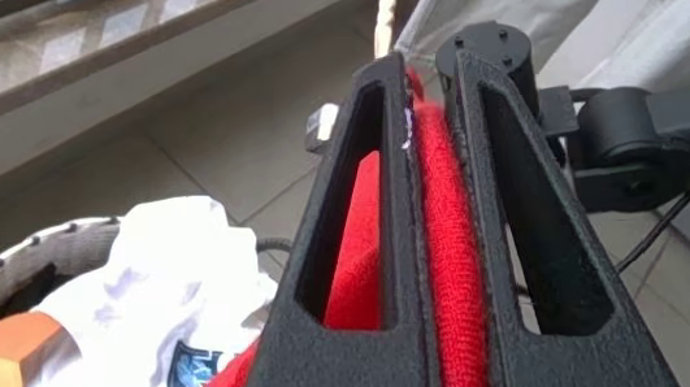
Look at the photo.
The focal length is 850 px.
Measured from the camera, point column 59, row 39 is 3.5 ft away.
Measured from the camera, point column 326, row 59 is 5.5 ft away.
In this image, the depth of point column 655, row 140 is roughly 1.7 ft.
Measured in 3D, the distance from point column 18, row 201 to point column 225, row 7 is 1.4 ft.
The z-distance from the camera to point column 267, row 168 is 4.7 ft.
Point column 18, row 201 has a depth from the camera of 4.0 ft.
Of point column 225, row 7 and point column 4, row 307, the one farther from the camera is point column 225, row 7.
